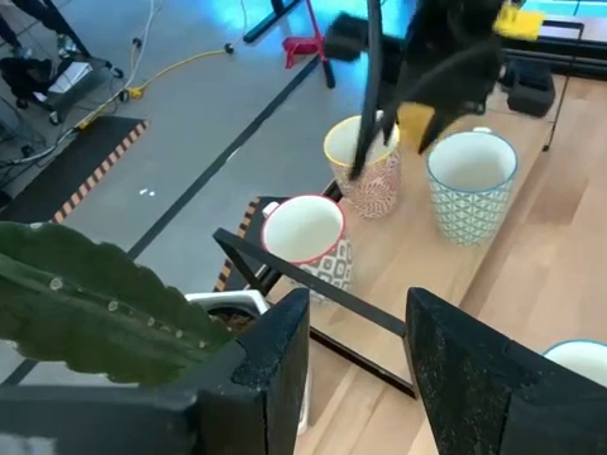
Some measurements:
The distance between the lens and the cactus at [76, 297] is 21 centimetres.
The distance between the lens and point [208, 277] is 179 centimetres.
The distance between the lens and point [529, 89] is 32 centimetres.
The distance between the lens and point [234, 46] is 303 centimetres.
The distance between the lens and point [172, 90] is 287 centimetres.
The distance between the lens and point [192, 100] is 273 centimetres.
